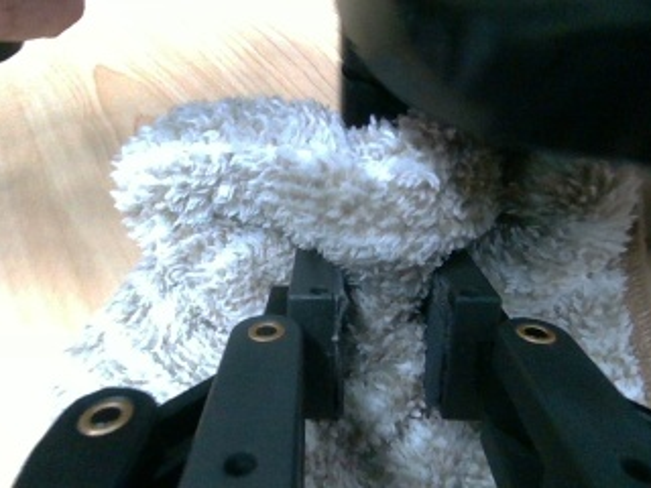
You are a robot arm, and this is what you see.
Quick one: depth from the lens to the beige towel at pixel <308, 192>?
That's 3.6 inches.
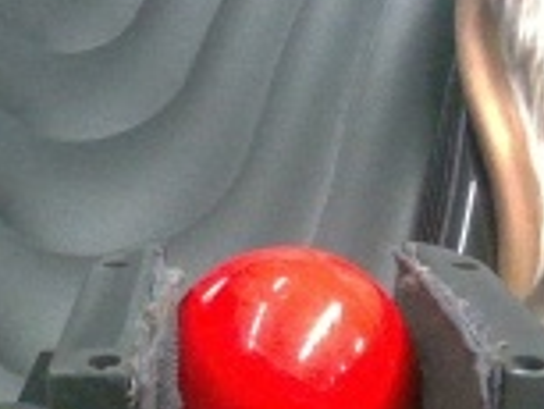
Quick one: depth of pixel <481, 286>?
That's 3.8 inches.
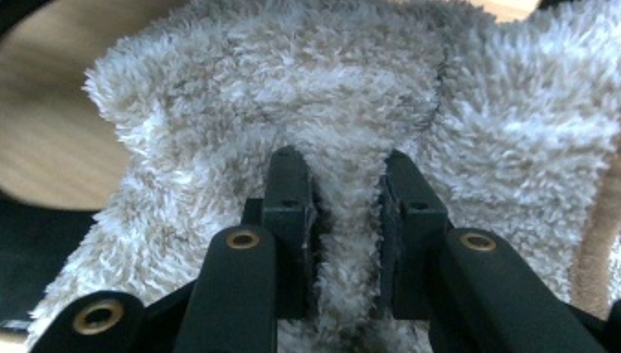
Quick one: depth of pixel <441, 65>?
That's 4.6 inches.
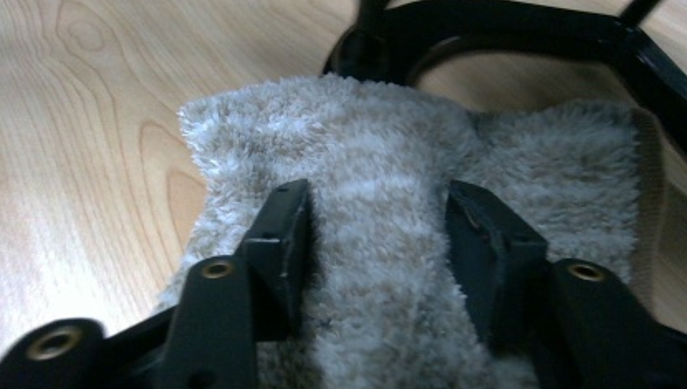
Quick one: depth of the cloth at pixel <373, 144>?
That's 4.6 inches.
